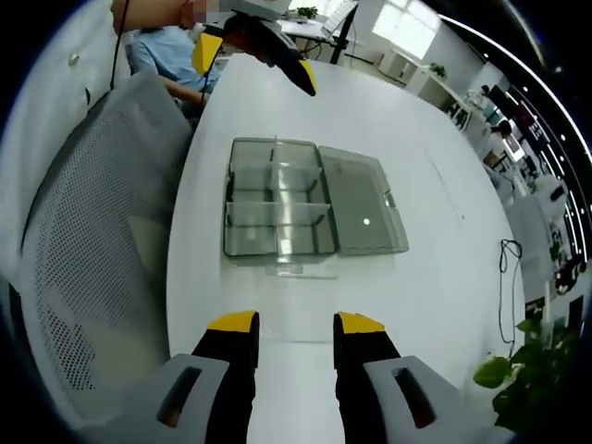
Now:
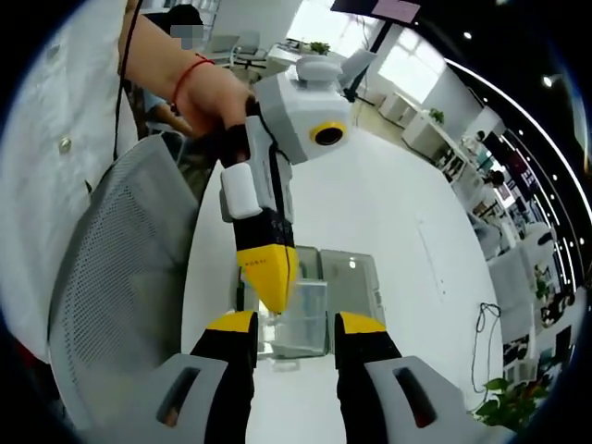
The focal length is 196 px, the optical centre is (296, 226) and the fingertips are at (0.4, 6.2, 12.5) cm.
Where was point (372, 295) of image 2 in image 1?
[383, 197]
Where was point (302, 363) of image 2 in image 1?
[306, 266]
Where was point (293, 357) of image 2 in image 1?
[296, 258]
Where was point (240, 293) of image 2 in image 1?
[231, 185]
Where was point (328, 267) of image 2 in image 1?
[330, 166]
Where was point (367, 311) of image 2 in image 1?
[379, 212]
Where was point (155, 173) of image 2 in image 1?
[148, 105]
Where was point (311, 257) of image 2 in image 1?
[309, 153]
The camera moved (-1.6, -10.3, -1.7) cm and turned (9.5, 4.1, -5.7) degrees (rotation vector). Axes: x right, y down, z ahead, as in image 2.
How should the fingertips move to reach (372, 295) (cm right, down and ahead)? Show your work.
In image 1: (383, 197)
Lens distortion: too large to triangulate
Depth ≈ 30.8 cm
Right of the camera ≈ 13.2 cm
Down from the camera ≈ 12.0 cm
From the fingertips = (right, down, depth) - fingertips = (13.2, 12.0, 30.8) - (0.4, 6.2, 12.5) = (12.8, 5.8, 18.3) cm
Is that point where the fingertips would close? no
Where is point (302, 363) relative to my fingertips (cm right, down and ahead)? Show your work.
In image 1: (306, 266)
Lens distortion: too large to triangulate
Depth ≈ 23.6 cm
Right of the camera ≈ 0.9 cm
Down from the camera ≈ 19.9 cm
From the fingertips = (right, down, depth) - fingertips = (0.9, 19.9, 23.6) - (0.4, 6.2, 12.5) = (0.5, 13.7, 11.1) cm
Is that point where the fingertips would close? no
